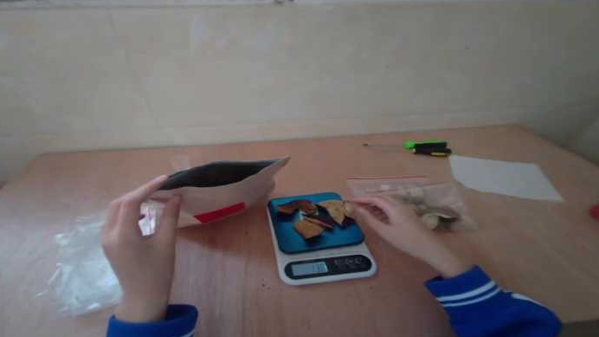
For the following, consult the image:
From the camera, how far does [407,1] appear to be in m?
0.488

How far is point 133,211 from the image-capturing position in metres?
0.236

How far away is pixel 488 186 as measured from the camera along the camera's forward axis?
57.6 centimetres

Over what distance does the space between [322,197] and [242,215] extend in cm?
14.5

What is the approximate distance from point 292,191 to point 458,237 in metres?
0.282

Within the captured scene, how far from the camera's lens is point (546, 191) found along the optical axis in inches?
22.59

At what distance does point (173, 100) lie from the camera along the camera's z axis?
21.91 inches

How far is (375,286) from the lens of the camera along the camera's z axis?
39.7cm

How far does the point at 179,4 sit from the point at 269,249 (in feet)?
1.813

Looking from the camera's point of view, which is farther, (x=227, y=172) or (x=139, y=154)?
(x=139, y=154)

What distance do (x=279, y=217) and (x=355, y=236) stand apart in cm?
12.0

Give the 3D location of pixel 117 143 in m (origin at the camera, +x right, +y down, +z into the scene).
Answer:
(-0.440, -0.080, 0.623)

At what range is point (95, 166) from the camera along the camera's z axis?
23.13 inches

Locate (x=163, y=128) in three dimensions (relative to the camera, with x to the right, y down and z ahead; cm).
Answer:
(-31.6, -12.4, 60.8)

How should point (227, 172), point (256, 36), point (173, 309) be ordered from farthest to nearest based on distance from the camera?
point (256, 36), point (227, 172), point (173, 309)

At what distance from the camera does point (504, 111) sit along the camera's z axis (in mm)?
697

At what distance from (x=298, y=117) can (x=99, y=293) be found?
53.8cm

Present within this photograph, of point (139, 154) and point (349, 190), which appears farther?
point (139, 154)

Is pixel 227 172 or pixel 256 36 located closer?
pixel 227 172

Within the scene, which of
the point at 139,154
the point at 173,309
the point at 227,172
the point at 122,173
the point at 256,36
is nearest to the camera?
the point at 173,309

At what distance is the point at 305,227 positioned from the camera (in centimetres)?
42.1

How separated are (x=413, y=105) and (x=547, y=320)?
1.746 ft

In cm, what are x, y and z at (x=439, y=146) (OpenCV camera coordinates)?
(31.7, -6.8, 66.7)
